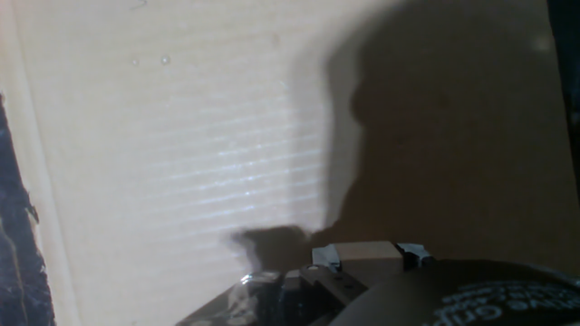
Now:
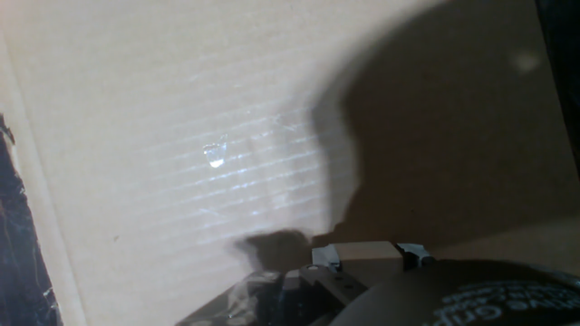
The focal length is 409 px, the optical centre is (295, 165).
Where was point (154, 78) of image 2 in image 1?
[183, 167]
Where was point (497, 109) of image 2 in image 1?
[520, 222]
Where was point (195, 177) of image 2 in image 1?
[216, 268]
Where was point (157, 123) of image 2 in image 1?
[182, 212]
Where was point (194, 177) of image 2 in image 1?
[215, 267]
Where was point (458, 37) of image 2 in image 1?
[488, 149]
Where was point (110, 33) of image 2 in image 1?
[142, 119]
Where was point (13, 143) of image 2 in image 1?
[36, 221]
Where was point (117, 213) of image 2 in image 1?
[136, 298]
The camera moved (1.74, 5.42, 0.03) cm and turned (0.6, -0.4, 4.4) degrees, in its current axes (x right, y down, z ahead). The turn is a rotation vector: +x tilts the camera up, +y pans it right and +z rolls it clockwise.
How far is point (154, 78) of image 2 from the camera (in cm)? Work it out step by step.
Match in image 1: (183, 167)
Lens distortion: small
Corrected for the turn = (183, 167) rotated by (-0.6, 0.4, -4.4) degrees = (187, 180)
Parallax in y = 180 - 78 = 102 px
Pixels from centre = 180 - 165 = 15 px
Depth = (focal length * move down - pixels from centre * move ahead) / parallax = (409 * 5.42 - 15 * 0.03) / 102 = (2216.78 - 0.45) / 102 = 2216.33 / 102 = 21.7 cm
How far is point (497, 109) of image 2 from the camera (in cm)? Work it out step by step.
Match in image 1: (520, 222)
Lens distortion: small
Corrected for the turn = (520, 222) rotated by (-0.6, 0.4, -4.4) degrees = (528, 209)
Parallax in y = 209 - 109 = 100 px
Pixels from centre = 209 - 165 = 44 px
Depth = (focal length * move down - pixels from centre * move ahead) / parallax = (409 * 5.42 - 44 * 0.03) / 100 = (2216.78 - 1.32) / 100 = 2215.46 / 100 = 22.2 cm
